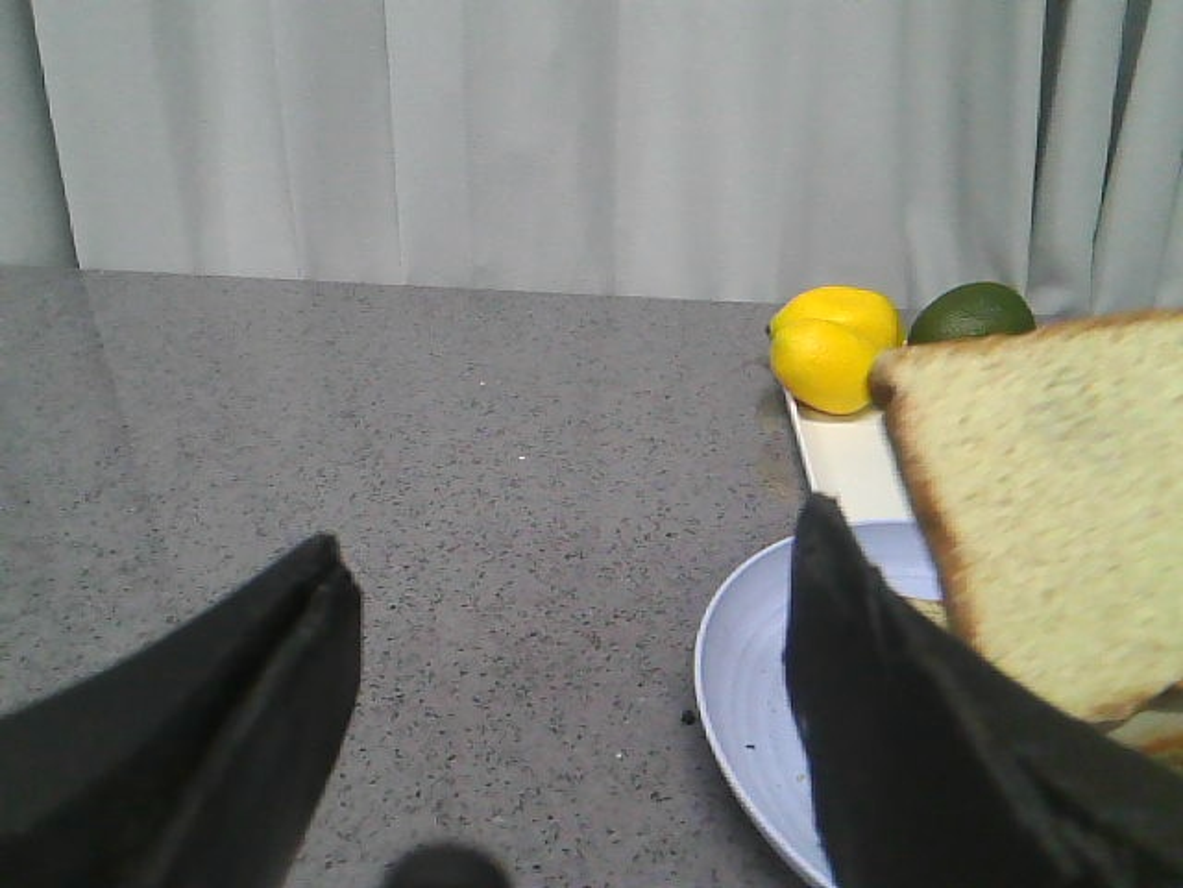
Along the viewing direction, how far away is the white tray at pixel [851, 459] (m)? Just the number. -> 0.541
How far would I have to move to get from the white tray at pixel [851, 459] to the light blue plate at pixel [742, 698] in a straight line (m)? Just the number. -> 0.220
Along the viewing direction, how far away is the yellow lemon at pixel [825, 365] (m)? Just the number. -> 0.555
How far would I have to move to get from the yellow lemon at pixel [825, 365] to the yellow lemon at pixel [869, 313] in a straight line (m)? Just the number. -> 0.069
